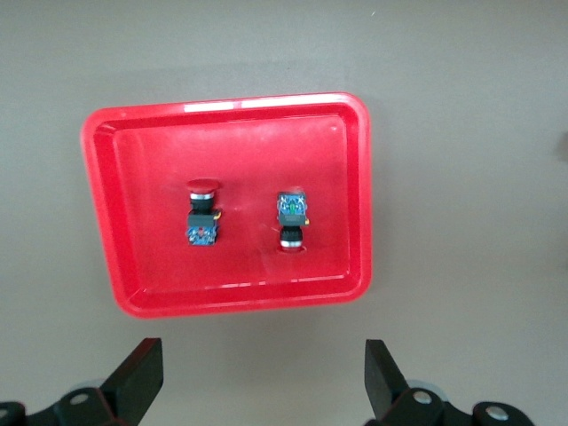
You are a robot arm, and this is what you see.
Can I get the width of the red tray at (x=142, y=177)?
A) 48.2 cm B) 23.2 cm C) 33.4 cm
C

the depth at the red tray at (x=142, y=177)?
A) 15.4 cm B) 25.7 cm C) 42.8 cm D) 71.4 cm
C

